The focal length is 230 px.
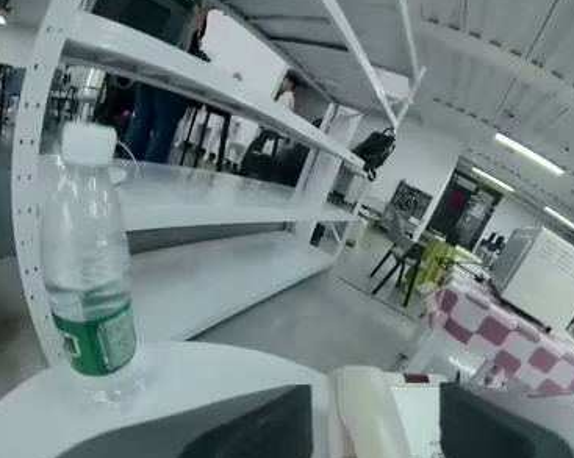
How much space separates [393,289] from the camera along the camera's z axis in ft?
7.38

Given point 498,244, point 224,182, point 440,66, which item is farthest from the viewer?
point 498,244

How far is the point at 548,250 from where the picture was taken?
0.40 m

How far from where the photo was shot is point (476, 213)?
404.7 cm

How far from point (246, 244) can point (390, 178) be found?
13.808ft

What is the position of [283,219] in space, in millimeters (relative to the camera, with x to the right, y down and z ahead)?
(-16, -45, 1165)

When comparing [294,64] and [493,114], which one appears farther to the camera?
[493,114]

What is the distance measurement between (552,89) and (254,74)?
13.985 feet

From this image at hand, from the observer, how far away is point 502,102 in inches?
88.11

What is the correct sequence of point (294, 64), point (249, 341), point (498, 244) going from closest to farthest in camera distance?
point (249, 341) < point (294, 64) < point (498, 244)

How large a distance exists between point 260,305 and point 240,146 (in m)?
3.21

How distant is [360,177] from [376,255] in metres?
2.60

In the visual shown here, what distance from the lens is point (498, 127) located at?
2.85m

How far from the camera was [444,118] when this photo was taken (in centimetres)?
374.6

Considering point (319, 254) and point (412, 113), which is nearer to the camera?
point (319, 254)

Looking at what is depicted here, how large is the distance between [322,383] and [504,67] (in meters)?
3.06

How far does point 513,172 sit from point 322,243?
4692mm

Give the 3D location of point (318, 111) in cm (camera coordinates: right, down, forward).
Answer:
(56.6, -262.4, 514.6)

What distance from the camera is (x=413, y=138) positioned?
14.876 feet

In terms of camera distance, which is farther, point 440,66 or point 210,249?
point 440,66

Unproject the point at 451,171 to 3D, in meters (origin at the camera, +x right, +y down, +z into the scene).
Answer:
(3.338, -1.378, 4.161)

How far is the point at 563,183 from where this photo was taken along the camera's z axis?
2427 millimetres

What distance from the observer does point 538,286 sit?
0.41 metres
